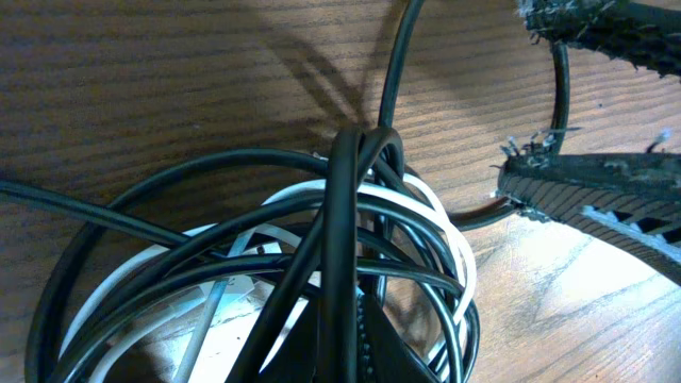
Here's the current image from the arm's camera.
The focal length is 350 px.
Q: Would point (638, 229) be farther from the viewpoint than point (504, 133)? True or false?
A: false
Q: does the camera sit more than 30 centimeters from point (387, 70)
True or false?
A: false
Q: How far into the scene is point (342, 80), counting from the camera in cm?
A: approximately 11.2 centimeters
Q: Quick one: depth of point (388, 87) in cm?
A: approximately 11.6 centimeters
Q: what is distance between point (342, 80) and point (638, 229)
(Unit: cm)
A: approximately 8.5 centimeters
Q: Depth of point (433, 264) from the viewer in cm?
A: approximately 12.2 centimeters
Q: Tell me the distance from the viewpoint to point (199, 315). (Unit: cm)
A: approximately 10.2 centimeters
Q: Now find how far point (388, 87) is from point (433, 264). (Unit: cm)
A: approximately 6.3 centimeters
